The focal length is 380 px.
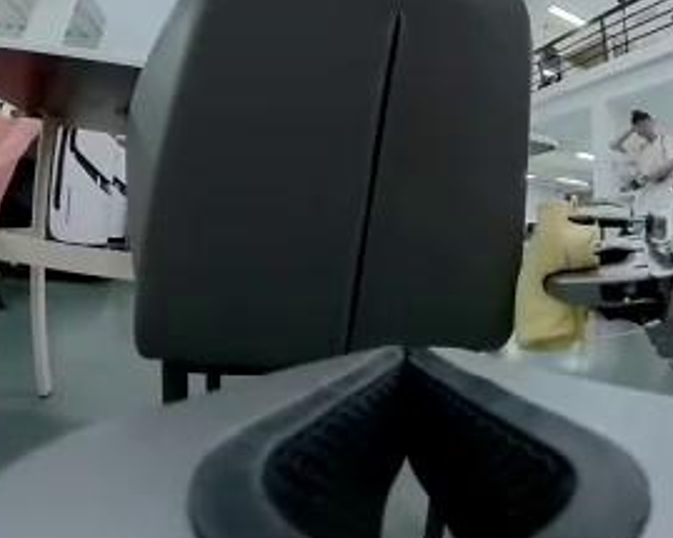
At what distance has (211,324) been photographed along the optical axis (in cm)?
31.7

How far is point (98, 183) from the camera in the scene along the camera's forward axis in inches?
91.19

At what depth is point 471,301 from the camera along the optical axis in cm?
37.6

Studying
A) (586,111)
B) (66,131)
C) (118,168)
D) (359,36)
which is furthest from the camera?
(586,111)

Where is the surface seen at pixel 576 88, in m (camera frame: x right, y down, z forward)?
(3.140, -2.266, 3.912)

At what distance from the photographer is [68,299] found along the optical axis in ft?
6.490

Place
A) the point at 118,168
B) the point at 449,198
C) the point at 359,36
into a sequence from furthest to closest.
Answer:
the point at 118,168
the point at 449,198
the point at 359,36

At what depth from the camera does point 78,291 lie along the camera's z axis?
7.134 feet

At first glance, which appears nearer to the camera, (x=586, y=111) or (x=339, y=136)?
(x=339, y=136)

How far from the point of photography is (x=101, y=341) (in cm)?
147.1

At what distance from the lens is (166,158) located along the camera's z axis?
271mm

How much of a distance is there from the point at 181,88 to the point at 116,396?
1.090m

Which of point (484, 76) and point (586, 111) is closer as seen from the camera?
point (484, 76)

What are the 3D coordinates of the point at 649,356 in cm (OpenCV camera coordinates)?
(144.6, 50.7, 147.3)

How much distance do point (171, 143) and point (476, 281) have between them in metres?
0.303

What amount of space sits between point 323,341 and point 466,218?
0.174 meters

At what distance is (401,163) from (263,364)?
21.1 cm

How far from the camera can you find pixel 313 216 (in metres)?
0.308

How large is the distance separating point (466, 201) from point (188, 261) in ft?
0.811

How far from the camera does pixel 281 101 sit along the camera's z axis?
0.897ft

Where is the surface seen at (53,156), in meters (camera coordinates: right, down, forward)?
(-1.796, -0.597, 2.094)

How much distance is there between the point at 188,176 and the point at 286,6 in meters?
0.152

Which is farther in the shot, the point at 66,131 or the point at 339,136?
the point at 66,131
